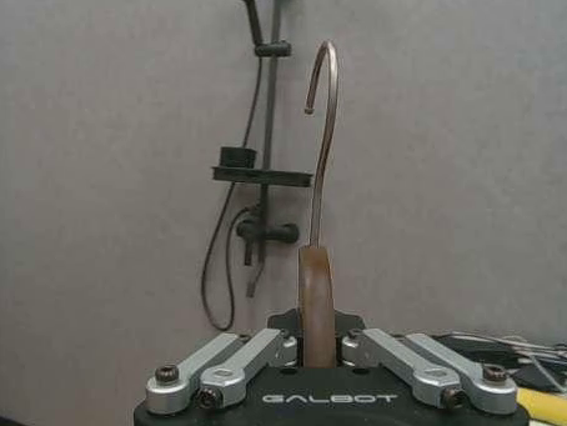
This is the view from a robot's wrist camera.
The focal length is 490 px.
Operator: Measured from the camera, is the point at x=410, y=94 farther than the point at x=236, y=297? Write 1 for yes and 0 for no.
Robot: 0
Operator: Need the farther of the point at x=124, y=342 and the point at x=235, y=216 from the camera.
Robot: point at x=124, y=342
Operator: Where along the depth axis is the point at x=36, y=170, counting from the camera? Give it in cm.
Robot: 181
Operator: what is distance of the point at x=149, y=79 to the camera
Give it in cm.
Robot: 160
